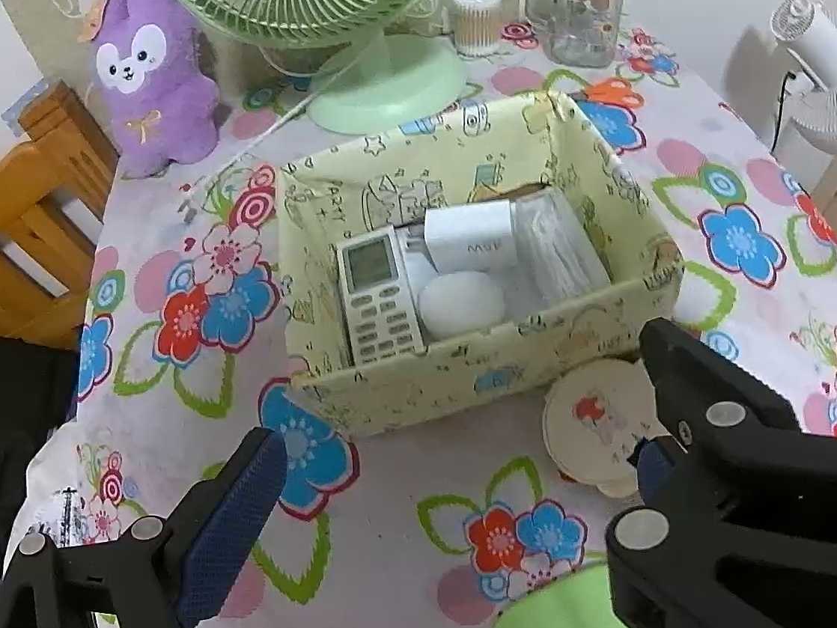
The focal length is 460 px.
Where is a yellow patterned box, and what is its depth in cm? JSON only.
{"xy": [473, 153], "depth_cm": 29.7}
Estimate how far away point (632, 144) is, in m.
0.39
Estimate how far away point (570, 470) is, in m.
0.25
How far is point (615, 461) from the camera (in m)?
0.24
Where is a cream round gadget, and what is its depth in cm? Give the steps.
Location: (464, 301)
Edge pixels: (420, 313), (502, 291)
Size in the image = √((502 − 420)² + (313 − 291)²) = 85 px
Actual size ≈ 5.5 cm
Depth = focal length × actual size / size in the image = 460 × 5.5 / 85 = 29.8 cm
